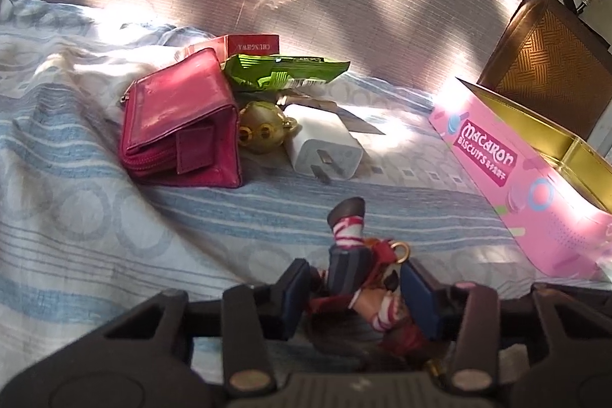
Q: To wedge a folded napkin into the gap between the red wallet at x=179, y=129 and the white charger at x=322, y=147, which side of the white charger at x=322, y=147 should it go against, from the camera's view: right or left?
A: left
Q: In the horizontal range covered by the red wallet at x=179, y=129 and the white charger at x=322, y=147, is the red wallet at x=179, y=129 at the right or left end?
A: left
